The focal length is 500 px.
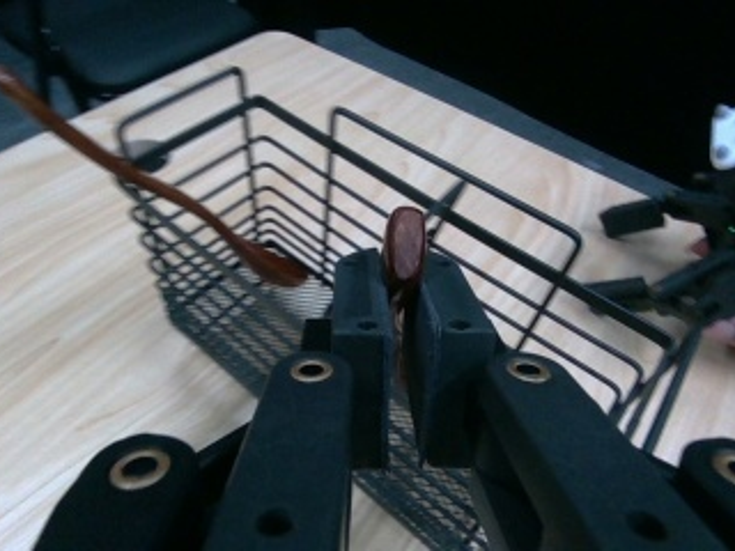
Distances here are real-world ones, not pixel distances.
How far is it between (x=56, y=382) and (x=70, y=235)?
11.6 centimetres

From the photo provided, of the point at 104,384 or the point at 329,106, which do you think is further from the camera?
the point at 329,106

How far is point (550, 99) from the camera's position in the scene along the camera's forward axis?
132.6 centimetres

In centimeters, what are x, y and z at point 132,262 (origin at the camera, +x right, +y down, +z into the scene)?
(-15.8, -0.9, 32.6)

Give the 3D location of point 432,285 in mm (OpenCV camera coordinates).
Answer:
(12, 2, 93)

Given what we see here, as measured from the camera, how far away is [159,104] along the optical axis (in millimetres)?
196

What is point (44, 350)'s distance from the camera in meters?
0.280

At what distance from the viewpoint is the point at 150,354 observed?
0.934 ft

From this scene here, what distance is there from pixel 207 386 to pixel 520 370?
9.30 inches

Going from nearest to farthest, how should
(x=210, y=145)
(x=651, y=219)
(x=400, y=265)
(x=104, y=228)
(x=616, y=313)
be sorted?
(x=400, y=265) → (x=616, y=313) → (x=104, y=228) → (x=651, y=219) → (x=210, y=145)

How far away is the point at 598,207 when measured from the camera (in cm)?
41.3

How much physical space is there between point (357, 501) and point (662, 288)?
0.209 m

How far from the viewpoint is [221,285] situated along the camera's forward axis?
0.307 meters

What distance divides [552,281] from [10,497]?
26.5 centimetres

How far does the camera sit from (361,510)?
9.59 inches

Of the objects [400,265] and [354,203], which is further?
[354,203]

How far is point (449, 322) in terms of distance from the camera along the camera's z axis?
3.15 inches
